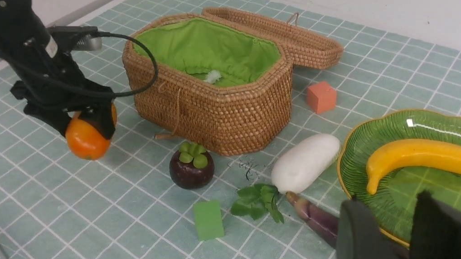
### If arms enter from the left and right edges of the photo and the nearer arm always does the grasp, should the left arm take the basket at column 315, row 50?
no

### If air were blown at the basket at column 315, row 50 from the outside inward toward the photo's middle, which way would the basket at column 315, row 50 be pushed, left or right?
left

